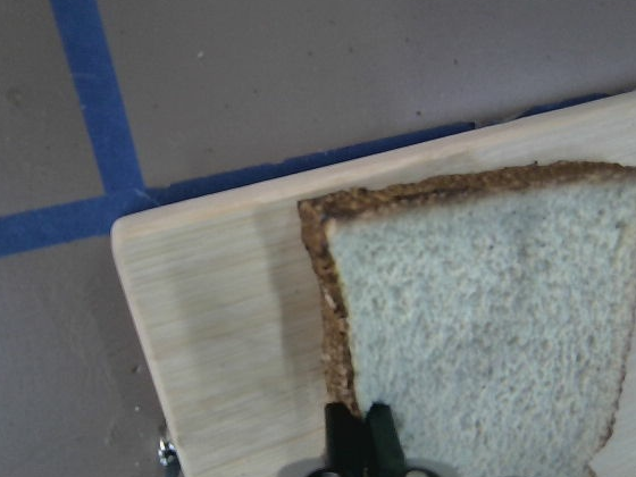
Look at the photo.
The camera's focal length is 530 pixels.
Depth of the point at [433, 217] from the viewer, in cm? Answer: ~13.8 centimeters
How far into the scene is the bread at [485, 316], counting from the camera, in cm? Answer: ~15.1 centimeters
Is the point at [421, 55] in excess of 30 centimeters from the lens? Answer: no
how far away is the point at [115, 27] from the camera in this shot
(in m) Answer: ~0.129 meters
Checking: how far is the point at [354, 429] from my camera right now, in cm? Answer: ~14.2 centimeters
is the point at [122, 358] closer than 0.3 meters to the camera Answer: yes
